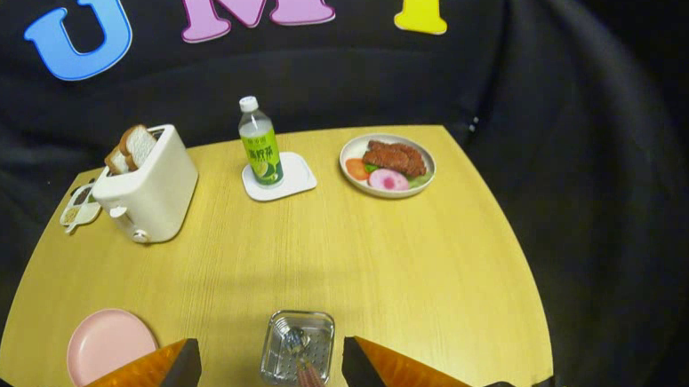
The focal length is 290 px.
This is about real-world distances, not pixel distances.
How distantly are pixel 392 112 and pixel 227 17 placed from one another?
1.724 ft

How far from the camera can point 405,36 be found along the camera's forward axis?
646mm

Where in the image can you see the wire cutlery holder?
[298,346]

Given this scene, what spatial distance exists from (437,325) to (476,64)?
800mm

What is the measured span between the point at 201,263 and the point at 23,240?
913mm

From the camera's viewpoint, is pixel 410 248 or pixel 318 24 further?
pixel 318 24

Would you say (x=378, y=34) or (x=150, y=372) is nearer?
(x=150, y=372)

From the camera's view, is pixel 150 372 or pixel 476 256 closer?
pixel 150 372

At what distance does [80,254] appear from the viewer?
1.455ft

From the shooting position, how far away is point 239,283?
40.7 cm

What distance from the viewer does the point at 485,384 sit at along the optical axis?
0.922 ft

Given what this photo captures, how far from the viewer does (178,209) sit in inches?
19.25

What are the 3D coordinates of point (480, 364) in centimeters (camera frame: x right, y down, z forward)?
(20.9, 25.0, 30.5)

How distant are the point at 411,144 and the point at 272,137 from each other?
11.59 inches

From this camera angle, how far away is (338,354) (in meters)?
0.32

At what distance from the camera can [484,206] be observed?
0.51 metres

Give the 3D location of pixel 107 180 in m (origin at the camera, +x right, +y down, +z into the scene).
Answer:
(-0.398, -0.043, 0.379)

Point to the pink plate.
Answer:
[110, 344]

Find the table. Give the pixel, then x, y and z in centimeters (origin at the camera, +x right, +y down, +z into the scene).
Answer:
(390, 275), at (7.3, 13.6, 41.5)

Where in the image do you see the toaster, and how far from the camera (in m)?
(148, 185), 0.400 m

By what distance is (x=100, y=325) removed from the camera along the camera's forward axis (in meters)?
0.31
